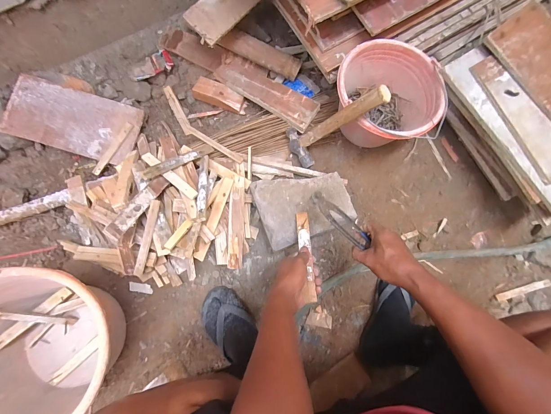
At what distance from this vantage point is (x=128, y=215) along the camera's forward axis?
0.548 metres

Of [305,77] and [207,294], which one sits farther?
[305,77]

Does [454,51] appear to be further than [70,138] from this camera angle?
Yes

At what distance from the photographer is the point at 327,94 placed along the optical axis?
844 mm

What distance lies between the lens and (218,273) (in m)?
0.699

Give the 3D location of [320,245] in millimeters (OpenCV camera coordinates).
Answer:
(119, 100, 749)

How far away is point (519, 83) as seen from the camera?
2.163ft

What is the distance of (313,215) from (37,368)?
2.282 feet

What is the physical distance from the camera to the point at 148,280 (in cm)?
67.5

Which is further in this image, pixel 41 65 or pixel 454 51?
pixel 454 51

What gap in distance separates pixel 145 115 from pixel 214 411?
758mm

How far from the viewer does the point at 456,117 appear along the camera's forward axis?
2.382 ft

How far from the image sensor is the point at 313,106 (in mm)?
764

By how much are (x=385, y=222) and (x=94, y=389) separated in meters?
0.711

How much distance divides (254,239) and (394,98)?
0.543 meters

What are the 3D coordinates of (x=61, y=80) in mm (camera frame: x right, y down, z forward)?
(-592, -349, 786)

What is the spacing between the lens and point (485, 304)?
76.3 centimetres

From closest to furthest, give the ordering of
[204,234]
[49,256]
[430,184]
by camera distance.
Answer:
1. [204,234]
2. [49,256]
3. [430,184]

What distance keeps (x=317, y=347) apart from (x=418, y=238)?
1.289 feet

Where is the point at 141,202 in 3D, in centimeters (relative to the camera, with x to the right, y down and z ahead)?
(-27.3, -0.9, 57.7)

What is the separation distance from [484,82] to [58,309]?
3.610 feet

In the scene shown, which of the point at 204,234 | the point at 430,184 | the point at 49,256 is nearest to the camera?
the point at 204,234

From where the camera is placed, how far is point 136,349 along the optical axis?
66.0cm
